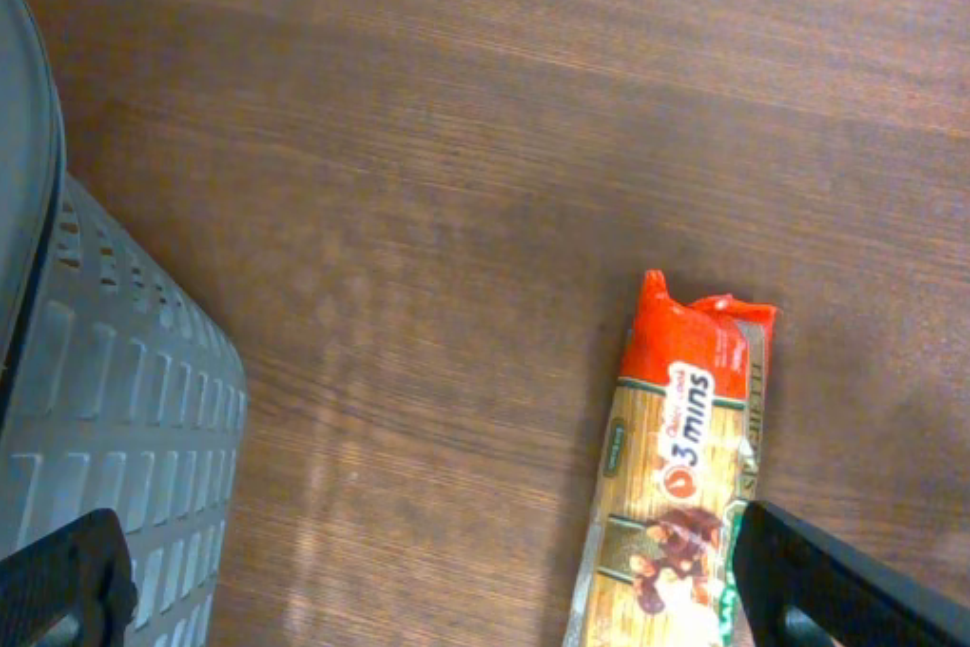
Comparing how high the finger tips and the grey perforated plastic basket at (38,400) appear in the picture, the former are lower.
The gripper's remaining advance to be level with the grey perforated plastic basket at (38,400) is 5 cm.
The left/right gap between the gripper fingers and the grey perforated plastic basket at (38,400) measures 10 cm to the left.
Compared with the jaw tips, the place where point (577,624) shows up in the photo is lower.
